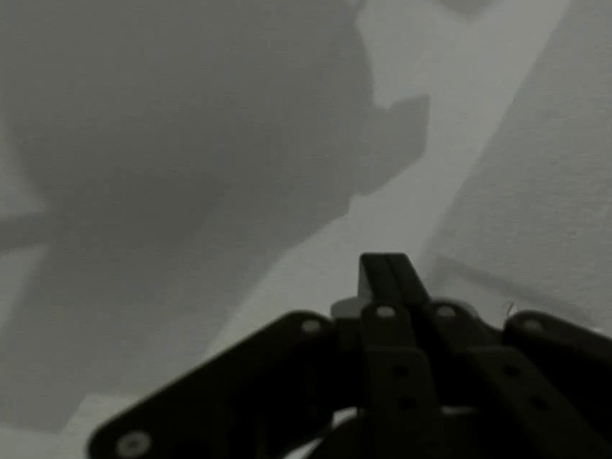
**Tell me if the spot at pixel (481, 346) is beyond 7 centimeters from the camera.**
yes

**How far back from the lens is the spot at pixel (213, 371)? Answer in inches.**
Maybe 4 inches.

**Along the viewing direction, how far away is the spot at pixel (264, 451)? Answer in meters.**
0.11 meters.

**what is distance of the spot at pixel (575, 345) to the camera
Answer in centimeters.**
The camera is 11 centimeters from the spot at pixel (575, 345).

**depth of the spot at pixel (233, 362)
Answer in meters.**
About 0.11 meters.

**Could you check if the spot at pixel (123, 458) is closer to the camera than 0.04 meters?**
no

